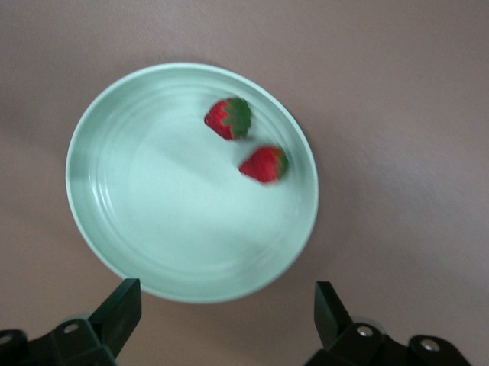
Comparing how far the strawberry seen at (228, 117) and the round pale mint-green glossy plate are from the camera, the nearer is the strawberry.
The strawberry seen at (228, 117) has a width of 1.1 inches.
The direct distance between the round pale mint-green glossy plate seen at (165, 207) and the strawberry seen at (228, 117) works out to 4.0 inches.
